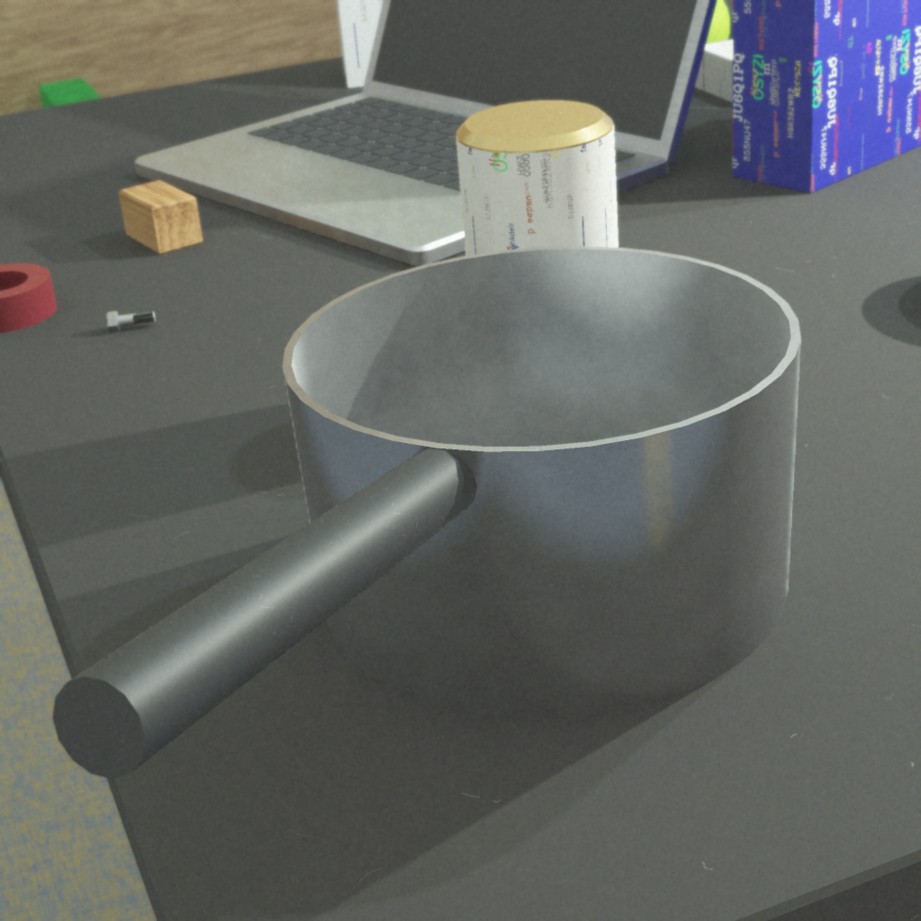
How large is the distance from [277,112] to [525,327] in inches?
25.15

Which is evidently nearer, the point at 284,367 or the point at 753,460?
the point at 753,460

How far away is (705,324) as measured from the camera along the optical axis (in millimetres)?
576

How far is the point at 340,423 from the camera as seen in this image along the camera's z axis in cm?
47.3

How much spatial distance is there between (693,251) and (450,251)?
5.23 inches

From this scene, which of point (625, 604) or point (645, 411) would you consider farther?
point (645, 411)

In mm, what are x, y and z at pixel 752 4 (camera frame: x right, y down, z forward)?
(167, -261, 903)

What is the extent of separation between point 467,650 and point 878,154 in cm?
58.7

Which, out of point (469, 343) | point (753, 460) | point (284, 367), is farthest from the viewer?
point (469, 343)

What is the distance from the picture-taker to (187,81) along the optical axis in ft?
13.88

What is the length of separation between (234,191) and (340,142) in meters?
0.11

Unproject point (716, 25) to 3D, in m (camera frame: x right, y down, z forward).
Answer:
(0.190, -0.323, 1.169)

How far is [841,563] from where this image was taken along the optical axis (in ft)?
1.83

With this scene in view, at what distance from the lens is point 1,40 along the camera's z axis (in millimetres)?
3901

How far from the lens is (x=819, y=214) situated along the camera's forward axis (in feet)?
2.92

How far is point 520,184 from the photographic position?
0.64 m

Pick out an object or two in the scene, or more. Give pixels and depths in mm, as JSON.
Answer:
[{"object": "block", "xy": [160, 216], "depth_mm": 908}, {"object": "bolt", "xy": [127, 320], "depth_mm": 812}]

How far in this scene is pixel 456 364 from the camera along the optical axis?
60.8cm
